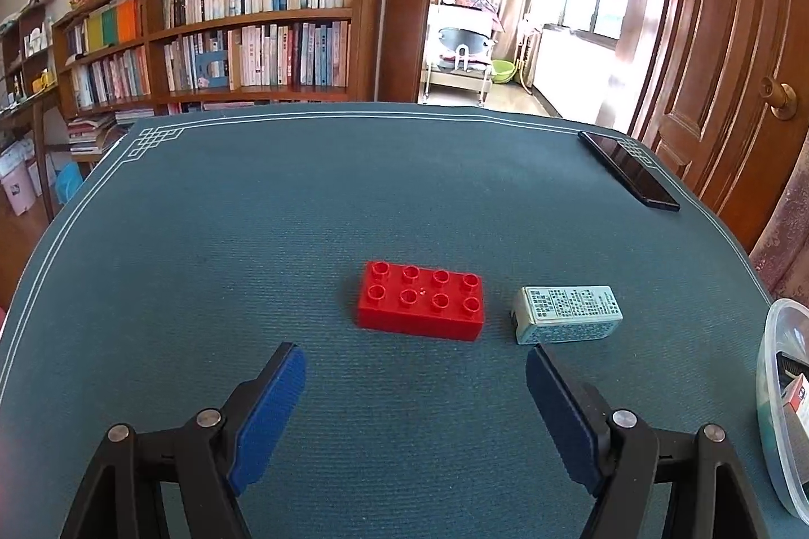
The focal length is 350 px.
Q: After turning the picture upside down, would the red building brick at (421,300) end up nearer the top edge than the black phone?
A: Yes
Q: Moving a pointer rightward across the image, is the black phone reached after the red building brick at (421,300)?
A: Yes
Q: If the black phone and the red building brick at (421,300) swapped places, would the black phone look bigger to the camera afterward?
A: Yes
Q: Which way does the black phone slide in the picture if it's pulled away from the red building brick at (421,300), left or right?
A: Right
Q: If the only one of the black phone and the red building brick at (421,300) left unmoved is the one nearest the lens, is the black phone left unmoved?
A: No
